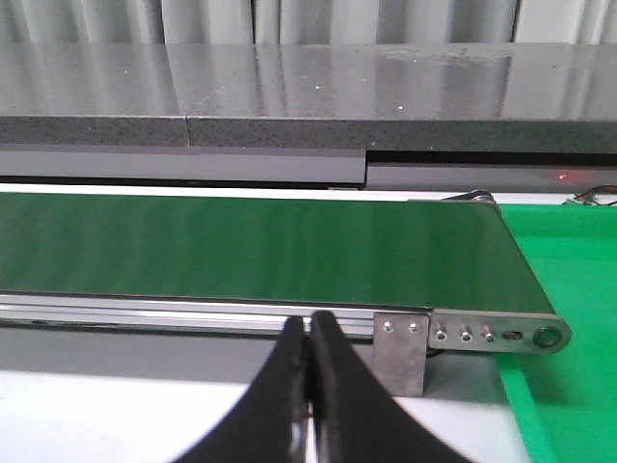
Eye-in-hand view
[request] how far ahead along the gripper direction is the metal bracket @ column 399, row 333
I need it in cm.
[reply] 15.5 cm or so.
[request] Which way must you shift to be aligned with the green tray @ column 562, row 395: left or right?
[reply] Right, I think.
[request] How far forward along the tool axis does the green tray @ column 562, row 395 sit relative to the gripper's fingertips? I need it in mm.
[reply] Approximately 157 mm.
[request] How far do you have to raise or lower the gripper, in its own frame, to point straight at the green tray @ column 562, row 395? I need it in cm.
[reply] For the arm to point straight at the green tray @ column 562, row 395, its up/down shift in gripper coordinates is 14.7 cm down.
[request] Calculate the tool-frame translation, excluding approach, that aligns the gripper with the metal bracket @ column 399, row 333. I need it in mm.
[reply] Go 54 mm to the right and 99 mm down.
